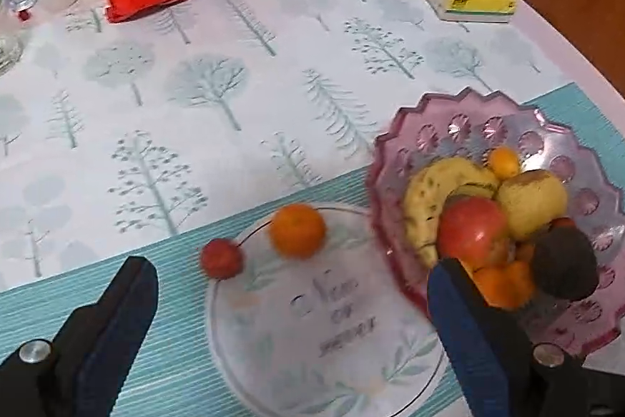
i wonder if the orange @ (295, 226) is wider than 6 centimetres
No.
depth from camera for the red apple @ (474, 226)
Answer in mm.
Roughly 324 millimetres.
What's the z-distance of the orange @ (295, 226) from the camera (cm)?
Roughly 34.3 centimetres.
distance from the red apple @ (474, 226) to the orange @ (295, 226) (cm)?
Roughly 14.4 centimetres.
